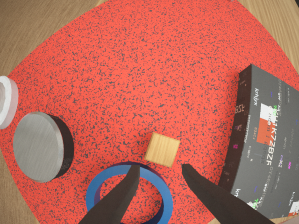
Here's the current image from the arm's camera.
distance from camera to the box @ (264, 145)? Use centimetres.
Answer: 14.2 cm
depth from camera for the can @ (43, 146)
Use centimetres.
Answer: 13.7 cm
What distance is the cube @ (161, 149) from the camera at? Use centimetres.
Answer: 14.6 cm
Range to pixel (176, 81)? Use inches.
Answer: 7.4 in
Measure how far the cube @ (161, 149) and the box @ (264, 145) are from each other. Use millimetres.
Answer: 124 mm
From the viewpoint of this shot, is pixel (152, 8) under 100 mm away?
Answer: no
